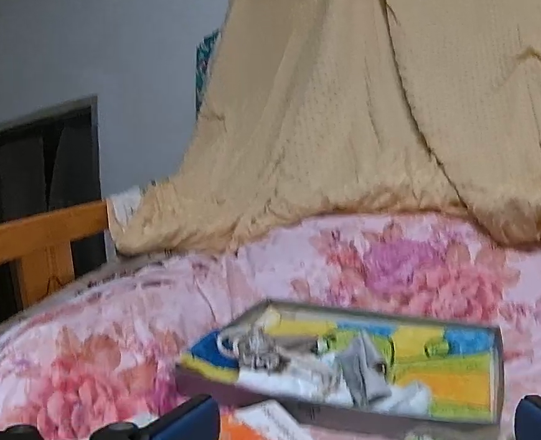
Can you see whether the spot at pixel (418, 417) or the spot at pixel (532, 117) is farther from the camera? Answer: The spot at pixel (532, 117)
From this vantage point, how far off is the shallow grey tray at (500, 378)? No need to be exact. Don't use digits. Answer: Forty-four centimetres
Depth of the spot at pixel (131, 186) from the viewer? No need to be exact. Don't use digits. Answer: One hundred sixty-eight centimetres
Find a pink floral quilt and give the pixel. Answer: (424, 265)
